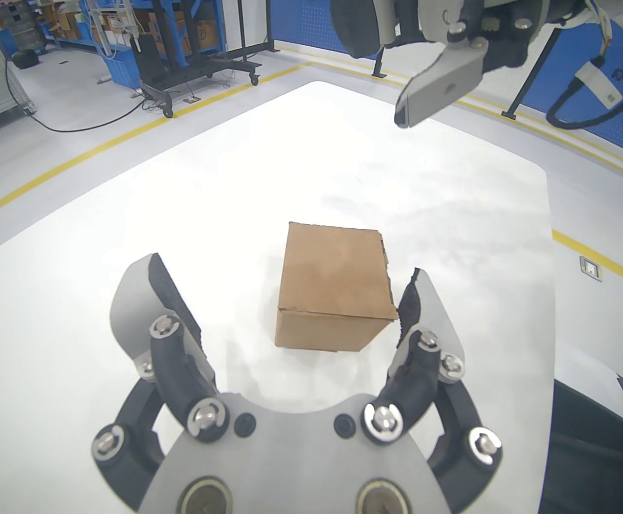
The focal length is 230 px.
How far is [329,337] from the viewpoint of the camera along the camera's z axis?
0.598ft

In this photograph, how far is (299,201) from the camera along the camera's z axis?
0.33m

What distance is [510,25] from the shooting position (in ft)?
0.34

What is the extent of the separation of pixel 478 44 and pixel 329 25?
137.21 inches

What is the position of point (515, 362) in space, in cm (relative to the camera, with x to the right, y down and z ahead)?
(22.1, 10.3, 22.1)

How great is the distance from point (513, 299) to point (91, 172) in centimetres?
194.1

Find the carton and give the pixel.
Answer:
[336,287]

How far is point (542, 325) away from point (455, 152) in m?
0.37

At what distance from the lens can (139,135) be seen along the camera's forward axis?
1597mm

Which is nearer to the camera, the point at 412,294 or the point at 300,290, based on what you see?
the point at 412,294

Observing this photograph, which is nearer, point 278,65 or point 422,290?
point 422,290

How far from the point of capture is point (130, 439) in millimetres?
60

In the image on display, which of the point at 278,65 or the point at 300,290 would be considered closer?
the point at 300,290

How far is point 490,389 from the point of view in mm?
206

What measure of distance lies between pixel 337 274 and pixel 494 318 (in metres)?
0.21

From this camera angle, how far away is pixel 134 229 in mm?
279

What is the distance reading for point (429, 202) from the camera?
0.36m

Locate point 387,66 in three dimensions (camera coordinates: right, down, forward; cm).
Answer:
(102.6, -222.7, 255.2)
